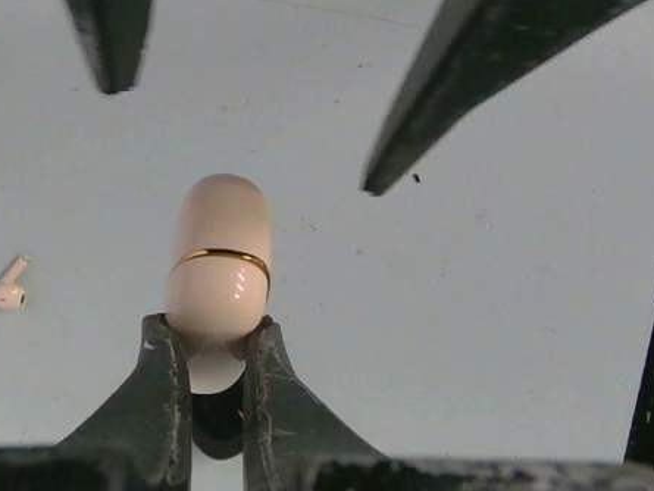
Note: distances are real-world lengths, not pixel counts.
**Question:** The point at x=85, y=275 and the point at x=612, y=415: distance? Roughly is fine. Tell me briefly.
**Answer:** Somewhere around 29 cm.

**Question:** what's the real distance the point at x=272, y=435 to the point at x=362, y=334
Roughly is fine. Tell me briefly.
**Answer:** Straight line: 27 cm.

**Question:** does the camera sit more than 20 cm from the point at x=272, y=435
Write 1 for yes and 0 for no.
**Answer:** 0

